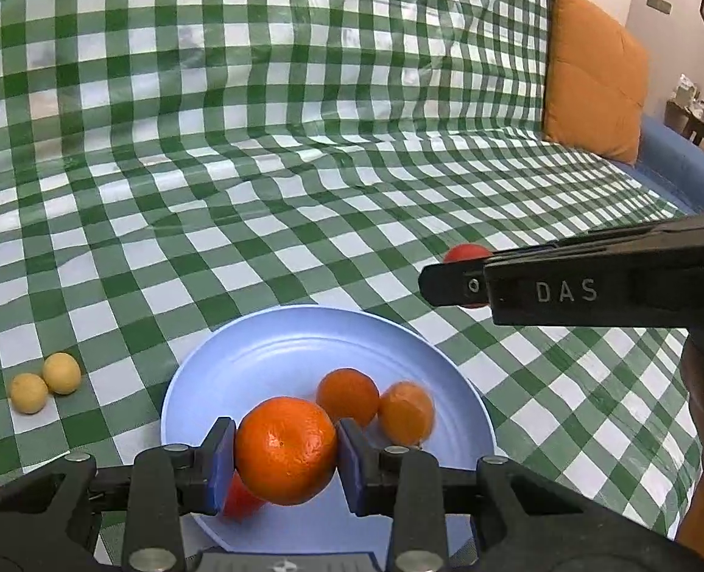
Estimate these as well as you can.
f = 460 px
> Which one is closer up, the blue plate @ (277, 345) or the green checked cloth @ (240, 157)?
The blue plate.
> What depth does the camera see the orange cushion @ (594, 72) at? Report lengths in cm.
It's roughly 95.3 centimeters from the lens.
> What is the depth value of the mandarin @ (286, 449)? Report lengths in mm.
Roughly 121 millimeters from the viewpoint.
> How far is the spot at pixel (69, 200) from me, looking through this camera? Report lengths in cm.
39.2 centimeters or so.
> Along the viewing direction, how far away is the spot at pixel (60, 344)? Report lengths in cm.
26.9 centimeters, roughly.
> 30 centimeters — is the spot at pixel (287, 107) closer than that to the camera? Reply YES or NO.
NO.
